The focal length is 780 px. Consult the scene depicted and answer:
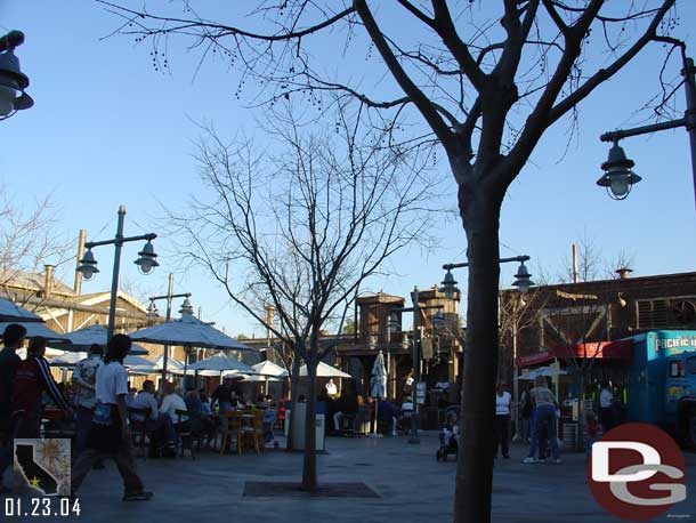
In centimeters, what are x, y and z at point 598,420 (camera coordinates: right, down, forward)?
(713, 453, 2208)

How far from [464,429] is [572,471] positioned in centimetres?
985

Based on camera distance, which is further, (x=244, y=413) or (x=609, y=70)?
(x=244, y=413)

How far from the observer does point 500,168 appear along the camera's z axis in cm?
535

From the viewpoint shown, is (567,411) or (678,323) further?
(678,323)

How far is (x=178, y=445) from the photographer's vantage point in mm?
16062

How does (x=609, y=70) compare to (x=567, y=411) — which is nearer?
(x=609, y=70)

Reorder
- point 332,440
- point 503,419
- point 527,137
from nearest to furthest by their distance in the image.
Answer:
point 527,137 < point 503,419 < point 332,440

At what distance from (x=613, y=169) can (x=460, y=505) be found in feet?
17.7

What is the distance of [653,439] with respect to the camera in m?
7.98

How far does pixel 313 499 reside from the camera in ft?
29.9

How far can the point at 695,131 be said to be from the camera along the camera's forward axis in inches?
315

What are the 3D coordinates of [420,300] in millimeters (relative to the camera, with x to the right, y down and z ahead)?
(3913, 2126, 41875)

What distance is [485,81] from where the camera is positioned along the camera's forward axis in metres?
5.62

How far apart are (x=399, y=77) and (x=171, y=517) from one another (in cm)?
456

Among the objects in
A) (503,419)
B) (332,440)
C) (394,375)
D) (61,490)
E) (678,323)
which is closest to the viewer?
(61,490)

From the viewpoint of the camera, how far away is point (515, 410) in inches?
1016

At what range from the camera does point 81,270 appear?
61.8 ft

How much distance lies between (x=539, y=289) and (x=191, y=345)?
2005 centimetres

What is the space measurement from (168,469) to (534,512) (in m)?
6.42

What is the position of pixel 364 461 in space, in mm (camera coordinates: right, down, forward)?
(336, 4072, 15766)

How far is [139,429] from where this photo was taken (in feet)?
47.3

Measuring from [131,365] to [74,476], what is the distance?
68.9ft
